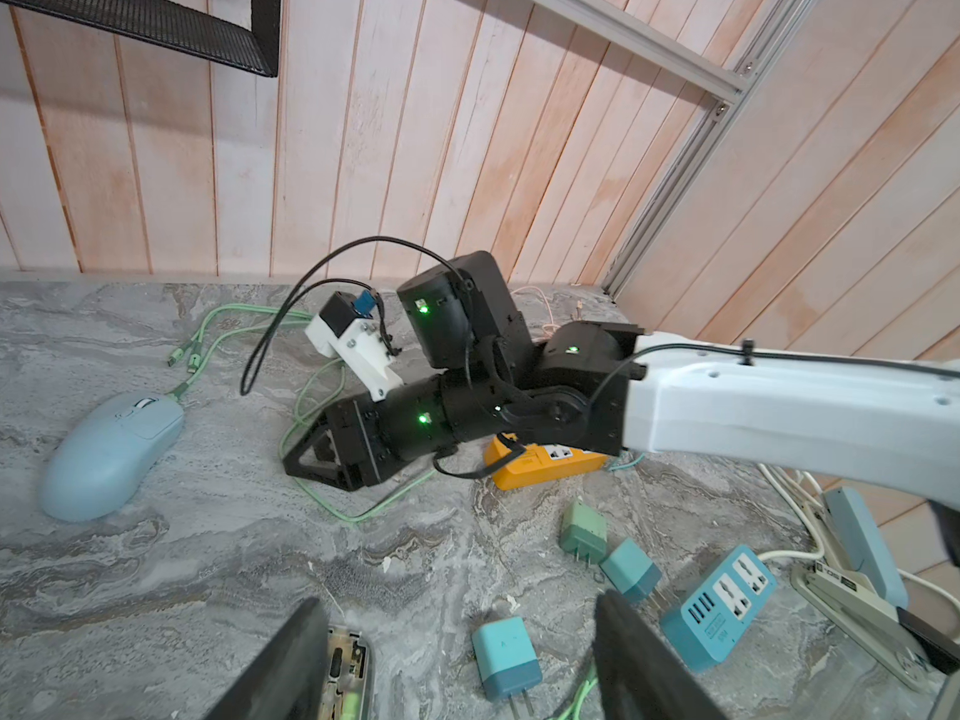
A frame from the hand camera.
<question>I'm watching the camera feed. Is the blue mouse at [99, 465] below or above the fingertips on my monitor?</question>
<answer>above</answer>
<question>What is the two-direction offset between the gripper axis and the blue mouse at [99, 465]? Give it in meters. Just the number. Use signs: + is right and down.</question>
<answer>-0.258, 0.103</answer>
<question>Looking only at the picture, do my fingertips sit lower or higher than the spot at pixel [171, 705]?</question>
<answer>higher</answer>
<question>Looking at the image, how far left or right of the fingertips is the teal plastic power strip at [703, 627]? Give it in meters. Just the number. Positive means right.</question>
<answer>0.223</answer>
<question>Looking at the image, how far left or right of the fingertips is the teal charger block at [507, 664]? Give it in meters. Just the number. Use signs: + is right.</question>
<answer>0.034</answer>
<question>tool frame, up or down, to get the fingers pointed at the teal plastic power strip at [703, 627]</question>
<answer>down</answer>
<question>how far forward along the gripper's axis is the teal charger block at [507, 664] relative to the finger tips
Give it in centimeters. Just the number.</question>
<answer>12.4</answer>
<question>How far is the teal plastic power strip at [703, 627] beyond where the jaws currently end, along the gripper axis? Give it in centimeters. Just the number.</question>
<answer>18.3</answer>
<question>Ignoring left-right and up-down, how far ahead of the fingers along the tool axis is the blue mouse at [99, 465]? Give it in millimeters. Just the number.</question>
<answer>177</answer>
